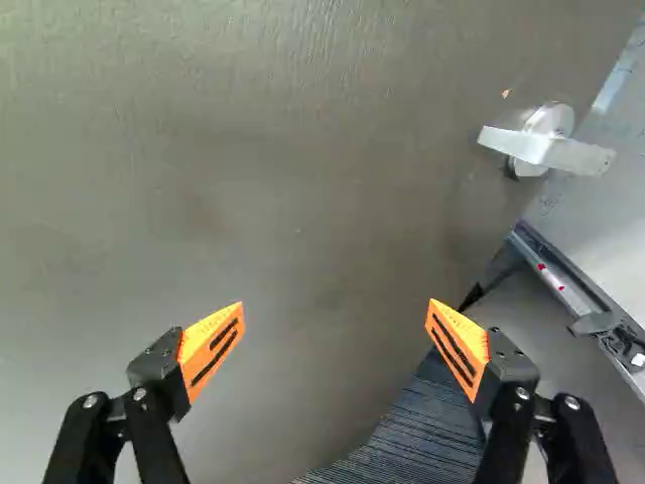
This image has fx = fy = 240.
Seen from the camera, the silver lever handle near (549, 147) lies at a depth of 20.2 cm.
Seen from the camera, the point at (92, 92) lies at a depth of 12.6 cm.
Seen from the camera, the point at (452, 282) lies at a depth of 39.4 cm.
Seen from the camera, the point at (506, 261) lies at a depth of 134.3 cm.
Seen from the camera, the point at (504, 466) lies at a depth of 7.7 cm.
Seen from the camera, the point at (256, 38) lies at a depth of 14.0 cm.
